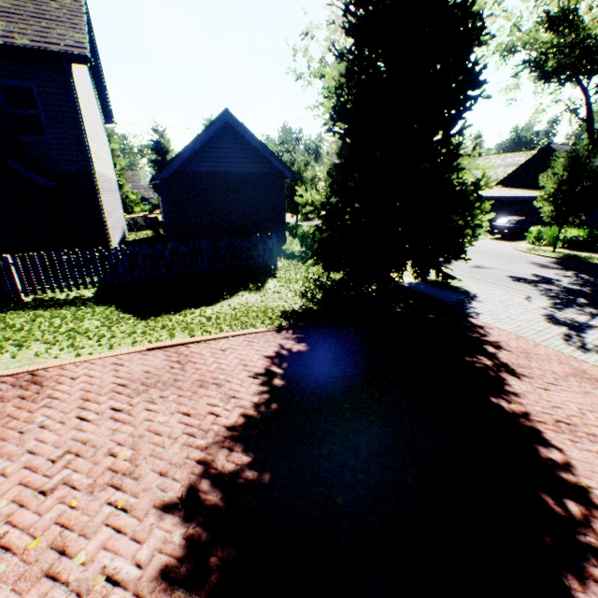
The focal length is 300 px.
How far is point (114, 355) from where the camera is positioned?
6.19m

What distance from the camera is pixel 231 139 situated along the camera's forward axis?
12570 millimetres

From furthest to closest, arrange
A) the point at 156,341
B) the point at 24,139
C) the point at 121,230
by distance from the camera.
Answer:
the point at 121,230
the point at 24,139
the point at 156,341

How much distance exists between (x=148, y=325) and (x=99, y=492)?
4.69 m

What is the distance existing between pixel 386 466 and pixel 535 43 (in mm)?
24585

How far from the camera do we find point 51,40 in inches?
380

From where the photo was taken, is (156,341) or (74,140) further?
(74,140)

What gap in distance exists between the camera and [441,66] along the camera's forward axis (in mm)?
8227

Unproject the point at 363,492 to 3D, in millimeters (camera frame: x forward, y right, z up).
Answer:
(3580, 778, -2321)

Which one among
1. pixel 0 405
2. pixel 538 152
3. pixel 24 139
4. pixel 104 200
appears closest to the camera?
pixel 0 405

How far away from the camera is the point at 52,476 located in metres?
3.54

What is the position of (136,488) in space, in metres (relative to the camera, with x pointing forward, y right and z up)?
(3.46, -1.88, -2.19)

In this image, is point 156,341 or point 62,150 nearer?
point 156,341

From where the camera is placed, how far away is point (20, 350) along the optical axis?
619 cm

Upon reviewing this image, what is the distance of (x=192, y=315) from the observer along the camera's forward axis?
868 centimetres

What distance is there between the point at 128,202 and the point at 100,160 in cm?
2224

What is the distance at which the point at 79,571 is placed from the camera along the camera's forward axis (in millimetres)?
2676

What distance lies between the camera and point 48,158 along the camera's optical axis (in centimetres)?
1026

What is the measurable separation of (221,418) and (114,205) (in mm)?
14996

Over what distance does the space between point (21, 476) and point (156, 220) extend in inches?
978

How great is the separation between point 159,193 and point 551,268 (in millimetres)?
22963

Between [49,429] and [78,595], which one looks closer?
[78,595]

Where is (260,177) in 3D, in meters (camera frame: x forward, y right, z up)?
(13.55, -1.76, 5.53)
